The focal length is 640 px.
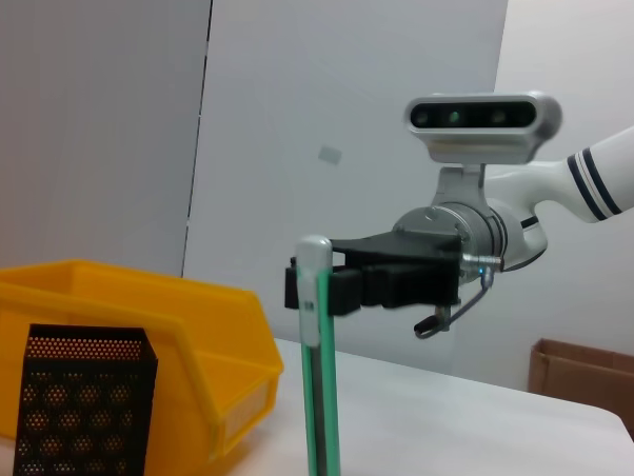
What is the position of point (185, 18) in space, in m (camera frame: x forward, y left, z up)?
(0.856, 0.174, 0.292)

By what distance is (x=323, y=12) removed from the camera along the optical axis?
0.88 meters

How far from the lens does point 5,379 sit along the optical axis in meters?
0.47

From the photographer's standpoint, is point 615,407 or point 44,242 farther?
point 615,407

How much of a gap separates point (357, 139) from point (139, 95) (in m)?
0.29

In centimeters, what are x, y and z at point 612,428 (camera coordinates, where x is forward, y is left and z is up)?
(70.0, -31.6, -20.4)

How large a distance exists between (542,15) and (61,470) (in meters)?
2.64

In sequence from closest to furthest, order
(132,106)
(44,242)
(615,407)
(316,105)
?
(44,242) < (132,106) < (316,105) < (615,407)

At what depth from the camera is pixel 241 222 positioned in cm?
92.4

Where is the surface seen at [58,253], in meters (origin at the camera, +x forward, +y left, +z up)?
(0.675, 0.272, -0.016)

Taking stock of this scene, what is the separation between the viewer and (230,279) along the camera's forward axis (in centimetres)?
93.4

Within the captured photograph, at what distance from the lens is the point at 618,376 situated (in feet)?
7.79

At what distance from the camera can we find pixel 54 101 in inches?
25.11

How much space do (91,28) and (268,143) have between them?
0.30m

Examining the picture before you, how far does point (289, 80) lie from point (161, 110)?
0.599ft

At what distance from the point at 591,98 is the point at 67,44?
2364 mm

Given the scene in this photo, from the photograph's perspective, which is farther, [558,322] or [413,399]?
[558,322]

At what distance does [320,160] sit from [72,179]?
342 millimetres

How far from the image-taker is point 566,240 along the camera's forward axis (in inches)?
105.36

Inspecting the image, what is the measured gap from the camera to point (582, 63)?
255.9 cm

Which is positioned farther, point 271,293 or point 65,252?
point 271,293

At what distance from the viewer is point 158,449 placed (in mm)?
437

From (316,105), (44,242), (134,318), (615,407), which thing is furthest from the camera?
(615,407)
